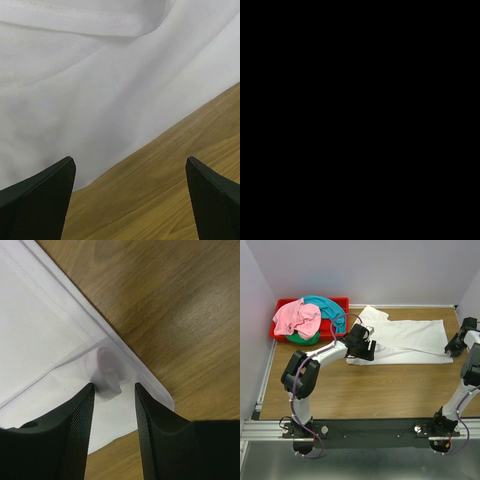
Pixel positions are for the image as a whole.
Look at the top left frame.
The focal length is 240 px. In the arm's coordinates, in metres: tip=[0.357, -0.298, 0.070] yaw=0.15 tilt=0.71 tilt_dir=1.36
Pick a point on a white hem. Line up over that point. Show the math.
White hem: pixel (76, 23)
Going straight down, the gripper lands at: (113, 141)
Offset right in the picture: about -0.025 m
Offset up in the picture: about 0.089 m
Picture right, in the arm's axes = (cos(yaw), sin(yaw)) = (cos(0.15), sin(0.15)) = (0.989, 0.149)
Picture up, in the arm's axes = (-sin(yaw), cos(yaw)) = (-0.149, 0.989)
Move = offset right * picture right + offset up * picture up = -0.025 * (0.989, 0.149) + 0.089 * (-0.149, 0.989) = (-0.038, 0.084) m
Target = tip + move = (0.357, -0.298) + (-0.038, 0.084) = (0.319, -0.214) m
Length of the move = sqrt((-0.038)^2 + 0.084^2) = 0.092 m
Lined up before the move (within 0.02 m)? 0.092 >= 0.02, so no
